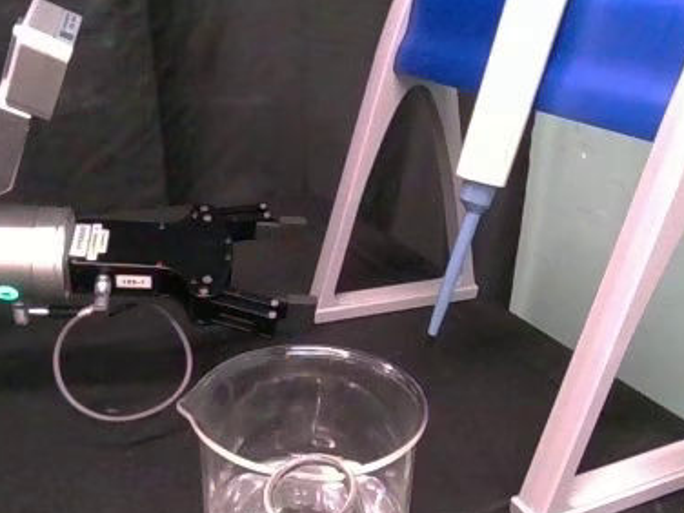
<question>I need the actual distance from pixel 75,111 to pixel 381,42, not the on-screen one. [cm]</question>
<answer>40.1</answer>
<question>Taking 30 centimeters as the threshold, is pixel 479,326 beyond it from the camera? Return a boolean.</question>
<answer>true</answer>
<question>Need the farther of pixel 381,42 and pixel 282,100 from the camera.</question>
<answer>pixel 282,100</answer>
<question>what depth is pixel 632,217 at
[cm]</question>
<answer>34.7</answer>
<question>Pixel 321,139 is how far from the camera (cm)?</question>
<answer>94.5</answer>
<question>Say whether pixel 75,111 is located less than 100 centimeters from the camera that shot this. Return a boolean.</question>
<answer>true</answer>
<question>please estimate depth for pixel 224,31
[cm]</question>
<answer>85.0</answer>
